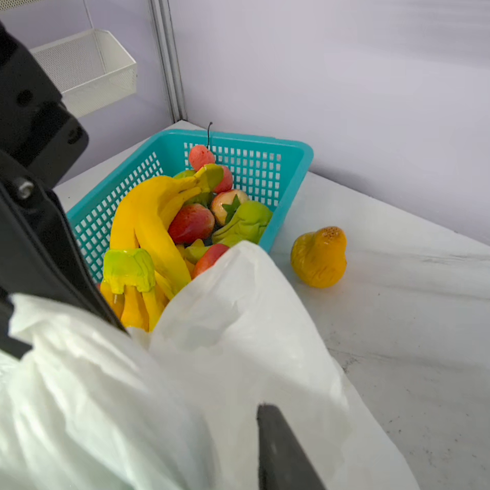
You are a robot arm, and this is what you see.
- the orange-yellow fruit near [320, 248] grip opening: 6.1 centimetres
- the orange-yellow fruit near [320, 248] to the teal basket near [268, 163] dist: 16.9 centimetres
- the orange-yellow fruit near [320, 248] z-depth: 39.0 centimetres
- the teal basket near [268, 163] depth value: 51.2 centimetres
